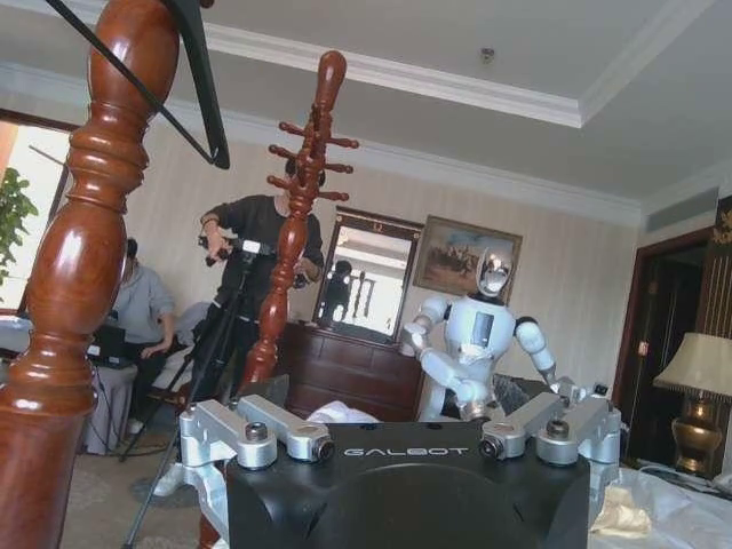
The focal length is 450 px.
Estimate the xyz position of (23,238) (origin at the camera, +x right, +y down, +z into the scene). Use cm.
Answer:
(-309.6, -38.0, 399.3)

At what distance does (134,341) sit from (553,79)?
3125mm

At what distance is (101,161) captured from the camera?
45.2 centimetres

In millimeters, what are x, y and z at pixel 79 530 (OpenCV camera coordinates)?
(-1093, 941, 1684)

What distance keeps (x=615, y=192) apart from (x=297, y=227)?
3340 mm

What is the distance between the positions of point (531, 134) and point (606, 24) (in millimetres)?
976

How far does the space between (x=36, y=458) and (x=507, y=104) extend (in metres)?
3.03

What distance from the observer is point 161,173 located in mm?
3879

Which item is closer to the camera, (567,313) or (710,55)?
(710,55)

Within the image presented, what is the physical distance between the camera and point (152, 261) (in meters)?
3.78

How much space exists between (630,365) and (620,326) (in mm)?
332

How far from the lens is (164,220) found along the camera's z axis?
3.83m

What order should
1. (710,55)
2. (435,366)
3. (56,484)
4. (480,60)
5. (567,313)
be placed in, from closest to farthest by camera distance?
1. (56,484)
2. (435,366)
3. (710,55)
4. (480,60)
5. (567,313)

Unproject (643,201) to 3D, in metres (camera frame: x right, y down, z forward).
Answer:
(2.307, -0.665, 3.769)

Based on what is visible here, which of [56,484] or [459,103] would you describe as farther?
[459,103]

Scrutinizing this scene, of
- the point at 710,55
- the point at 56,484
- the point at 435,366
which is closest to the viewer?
the point at 56,484

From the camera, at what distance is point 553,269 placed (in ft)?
12.38

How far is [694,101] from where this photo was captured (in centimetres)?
239.1

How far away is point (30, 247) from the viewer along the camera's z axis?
3.98m

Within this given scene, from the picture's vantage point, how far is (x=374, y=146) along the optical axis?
3860 millimetres

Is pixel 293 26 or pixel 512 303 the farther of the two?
pixel 512 303

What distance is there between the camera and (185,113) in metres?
3.95

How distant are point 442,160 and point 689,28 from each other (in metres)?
2.07
